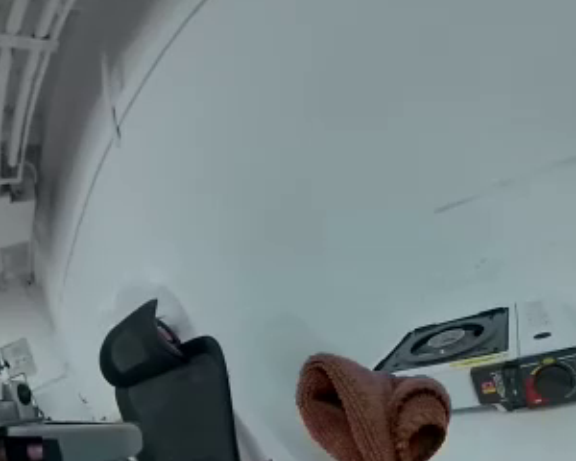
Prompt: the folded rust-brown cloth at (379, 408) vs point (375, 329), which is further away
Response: Point (375, 329).

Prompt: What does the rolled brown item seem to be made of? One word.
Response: Fabric

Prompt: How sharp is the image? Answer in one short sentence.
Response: The image is somewhat soft and lacks fine detail.

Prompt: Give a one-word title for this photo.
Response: Workspace

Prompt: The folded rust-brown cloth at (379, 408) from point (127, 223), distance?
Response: 1715 millimetres.

